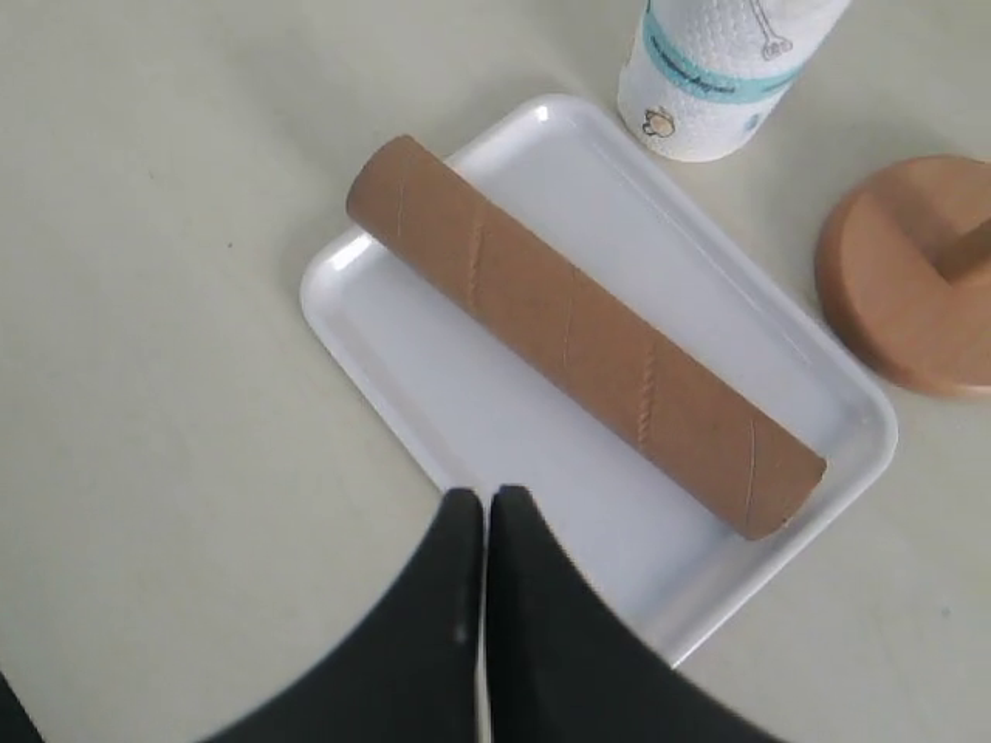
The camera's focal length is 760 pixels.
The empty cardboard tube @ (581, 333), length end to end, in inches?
~9.6in
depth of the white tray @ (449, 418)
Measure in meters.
~0.379m
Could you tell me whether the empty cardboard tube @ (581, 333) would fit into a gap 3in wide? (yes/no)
yes
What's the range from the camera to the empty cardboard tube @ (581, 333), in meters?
~0.341m
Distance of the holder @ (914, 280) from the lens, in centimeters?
~38.2cm
